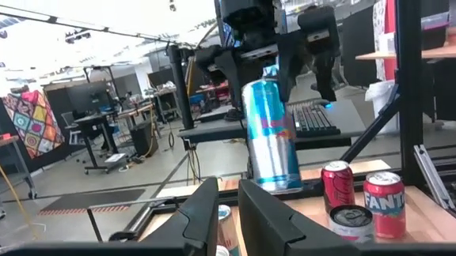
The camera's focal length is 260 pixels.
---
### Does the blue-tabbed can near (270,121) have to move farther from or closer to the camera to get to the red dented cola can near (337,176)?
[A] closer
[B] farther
[B] farther

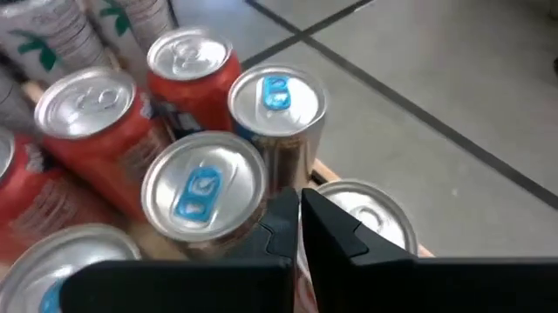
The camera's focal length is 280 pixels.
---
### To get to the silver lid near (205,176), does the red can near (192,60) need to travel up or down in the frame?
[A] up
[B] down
[B] down

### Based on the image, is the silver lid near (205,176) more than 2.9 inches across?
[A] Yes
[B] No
[B] No

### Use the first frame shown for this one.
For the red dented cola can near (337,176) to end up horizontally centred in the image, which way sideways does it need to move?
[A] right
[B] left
[B] left

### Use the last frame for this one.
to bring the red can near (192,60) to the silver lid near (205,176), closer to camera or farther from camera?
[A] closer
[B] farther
[A] closer

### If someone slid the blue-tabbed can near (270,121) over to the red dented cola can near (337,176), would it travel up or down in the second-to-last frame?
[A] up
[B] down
[B] down

